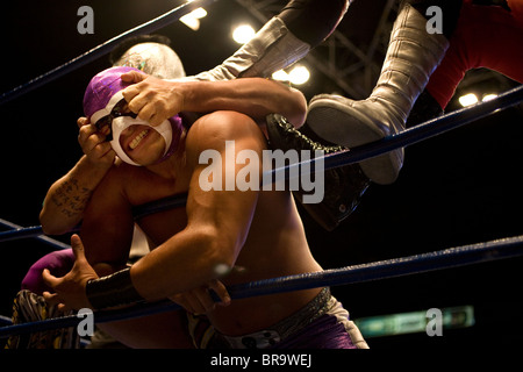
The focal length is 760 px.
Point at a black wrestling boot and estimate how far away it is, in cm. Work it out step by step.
Location: (334, 179)
Opposite edges: (272, 115), (351, 213)
Size in pixels = √((351 − 272)² + (213 − 115)²) = 126 px
Actual size ≈ 27.0 cm
Depth = focal length × actual size / size in pixels = 760 × 27.0 / 126 = 162.9 cm
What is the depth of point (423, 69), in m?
1.569
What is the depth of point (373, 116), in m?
1.426
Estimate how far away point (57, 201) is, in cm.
168.2
